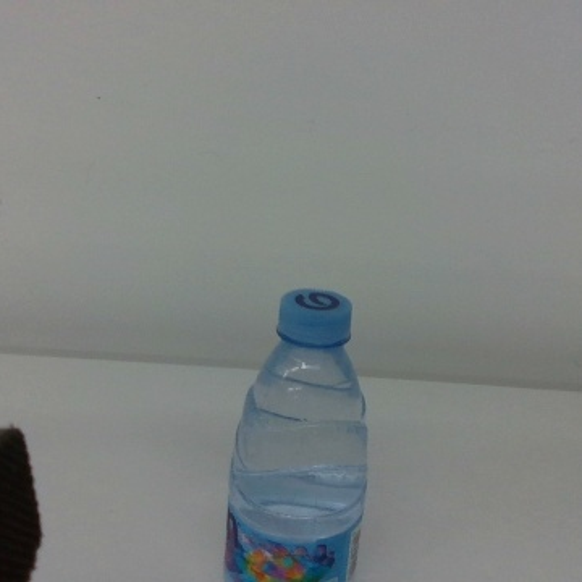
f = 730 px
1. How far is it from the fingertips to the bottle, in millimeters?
about 235 mm
